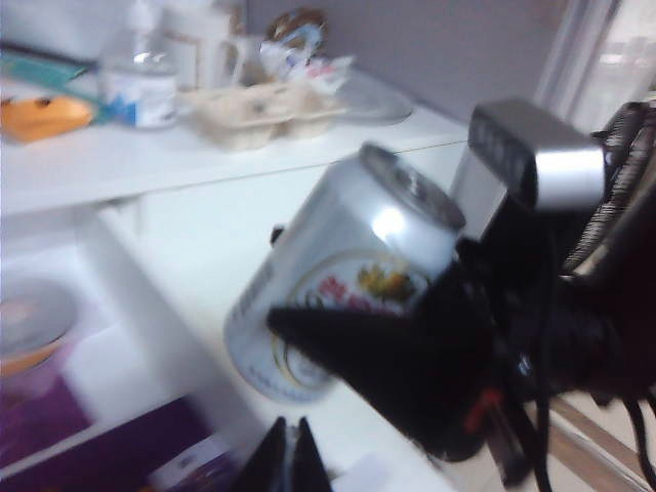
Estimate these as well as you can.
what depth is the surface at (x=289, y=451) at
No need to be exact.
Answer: 0.10 meters
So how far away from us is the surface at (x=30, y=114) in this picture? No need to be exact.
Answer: 0.46 meters
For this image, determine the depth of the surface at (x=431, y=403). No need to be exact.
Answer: 0.19 meters
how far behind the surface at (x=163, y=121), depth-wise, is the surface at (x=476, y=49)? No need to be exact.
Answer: 0.24 meters
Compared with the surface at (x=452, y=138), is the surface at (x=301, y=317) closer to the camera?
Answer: yes
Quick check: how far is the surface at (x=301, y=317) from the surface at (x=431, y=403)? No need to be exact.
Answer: 0.06 meters
